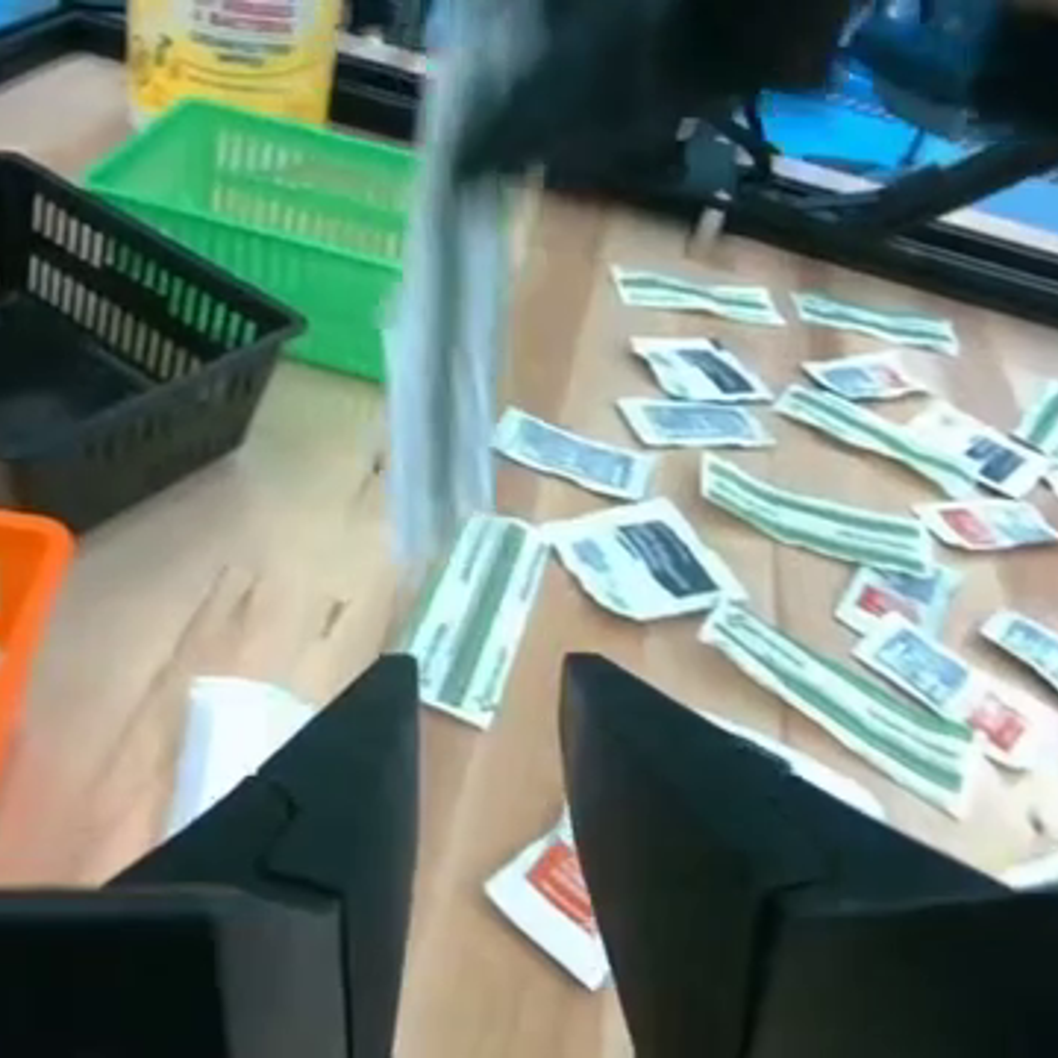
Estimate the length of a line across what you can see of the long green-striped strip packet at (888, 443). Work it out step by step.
Physical size: about 9.0 cm
Endpoints: (784, 392), (974, 485)
Size in pixels = sqrt((974 - 784)^2 + (485 - 392)^2) = 212 px
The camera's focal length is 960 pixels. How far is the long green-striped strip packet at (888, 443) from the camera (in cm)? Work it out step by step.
Distance = focal length * physical size / size in pixels = 960 * 9.0 / 212 = 40.8 cm
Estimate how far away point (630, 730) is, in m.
0.084
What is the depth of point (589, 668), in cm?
10.2
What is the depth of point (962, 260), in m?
0.576
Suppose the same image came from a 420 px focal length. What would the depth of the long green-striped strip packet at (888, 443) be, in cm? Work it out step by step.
Distance = focal length * physical size / size in pixels = 420 * 9.0 / 212 = 17.8 cm
